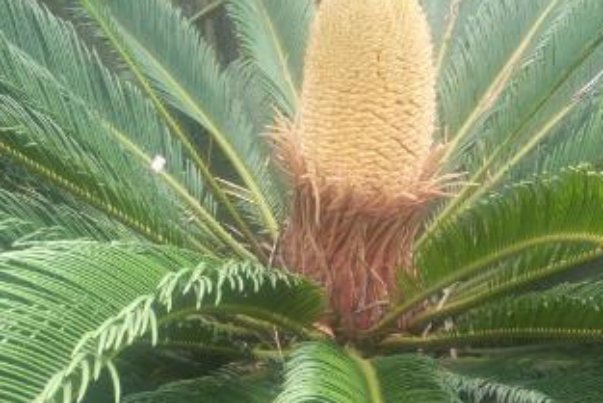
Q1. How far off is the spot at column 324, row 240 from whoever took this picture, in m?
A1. Around 2.7 metres

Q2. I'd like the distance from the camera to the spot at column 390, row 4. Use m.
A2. Around 2.5 metres

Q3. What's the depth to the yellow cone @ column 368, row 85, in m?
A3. Around 2.6 metres

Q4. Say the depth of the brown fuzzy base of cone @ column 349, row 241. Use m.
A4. Around 2.7 metres

